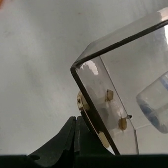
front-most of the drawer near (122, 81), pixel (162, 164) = pixel (162, 164)
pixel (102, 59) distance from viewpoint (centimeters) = 21.7
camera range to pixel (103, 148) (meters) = 0.084
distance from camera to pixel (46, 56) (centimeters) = 22.4
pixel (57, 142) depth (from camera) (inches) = 3.6
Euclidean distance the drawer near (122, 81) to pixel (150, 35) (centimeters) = 5.8
